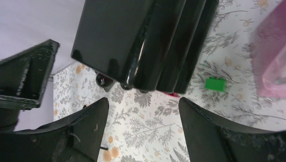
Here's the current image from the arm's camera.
fingertips → the pink metronome at pixel [270, 57]	153 millimeters.
